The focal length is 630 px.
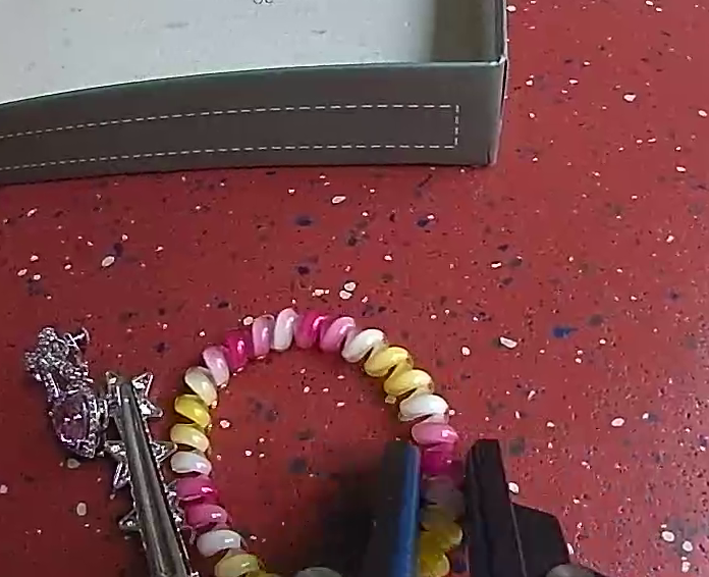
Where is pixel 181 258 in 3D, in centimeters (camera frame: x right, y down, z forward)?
(-4.7, -0.8, 16.7)

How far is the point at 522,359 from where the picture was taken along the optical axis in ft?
0.461

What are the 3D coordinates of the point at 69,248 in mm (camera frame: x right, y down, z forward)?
(-86, -12, 175)

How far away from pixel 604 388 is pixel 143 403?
0.107 meters

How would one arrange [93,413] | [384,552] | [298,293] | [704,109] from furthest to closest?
[704,109]
[298,293]
[93,413]
[384,552]

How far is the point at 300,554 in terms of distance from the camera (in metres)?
0.123

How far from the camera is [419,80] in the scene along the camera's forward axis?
0.144 m

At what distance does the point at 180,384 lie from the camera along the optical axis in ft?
0.483

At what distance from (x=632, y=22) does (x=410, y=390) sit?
6.60 inches

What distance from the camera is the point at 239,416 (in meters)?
0.141

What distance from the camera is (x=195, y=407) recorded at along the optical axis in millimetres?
140

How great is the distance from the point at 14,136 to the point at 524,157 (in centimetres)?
15.4

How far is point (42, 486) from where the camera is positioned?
0.450 ft

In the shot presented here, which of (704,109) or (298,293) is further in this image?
(704,109)

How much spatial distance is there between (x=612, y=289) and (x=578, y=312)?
0.47 inches

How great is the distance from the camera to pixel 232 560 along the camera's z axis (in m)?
0.119

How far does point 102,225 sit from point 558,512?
0.481 feet

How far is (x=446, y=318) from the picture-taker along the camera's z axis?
0.149 metres

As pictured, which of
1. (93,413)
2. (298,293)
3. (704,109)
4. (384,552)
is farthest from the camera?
(704,109)

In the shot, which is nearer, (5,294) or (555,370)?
(555,370)

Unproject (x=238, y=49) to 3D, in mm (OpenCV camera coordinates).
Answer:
(-42, -83, 207)

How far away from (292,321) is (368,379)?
0.023 metres

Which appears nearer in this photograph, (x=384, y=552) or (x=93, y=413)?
(x=384, y=552)
